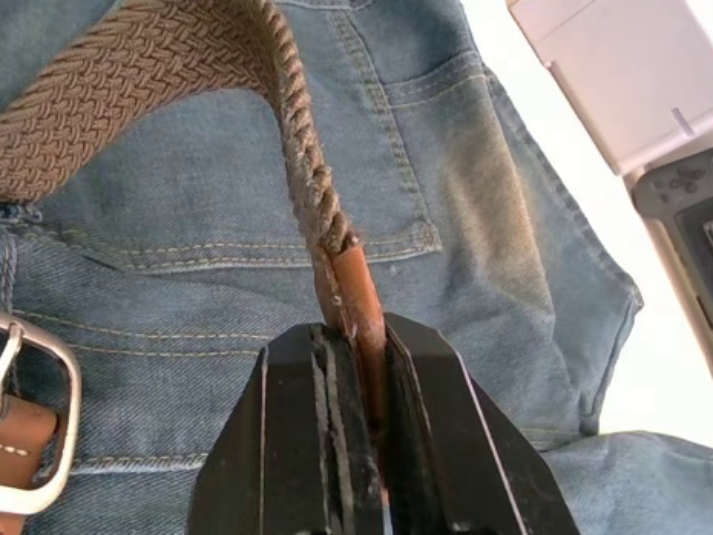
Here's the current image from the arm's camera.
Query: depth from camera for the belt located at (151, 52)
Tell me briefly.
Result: I'd say 13.9 centimetres.
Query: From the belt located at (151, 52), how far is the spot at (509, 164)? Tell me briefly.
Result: Around 21.6 centimetres.
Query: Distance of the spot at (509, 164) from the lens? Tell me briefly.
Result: Its depth is about 31.5 centimetres.
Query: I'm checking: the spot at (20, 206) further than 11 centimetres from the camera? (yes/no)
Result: Yes.
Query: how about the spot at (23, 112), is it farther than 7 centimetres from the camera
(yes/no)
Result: Yes.
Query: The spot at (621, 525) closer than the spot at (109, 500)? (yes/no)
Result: No.
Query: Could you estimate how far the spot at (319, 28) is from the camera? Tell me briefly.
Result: 31.9 centimetres from the camera.
